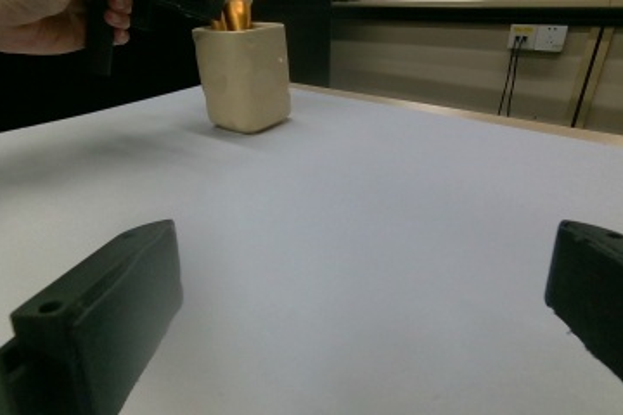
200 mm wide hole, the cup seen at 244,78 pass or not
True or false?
True.
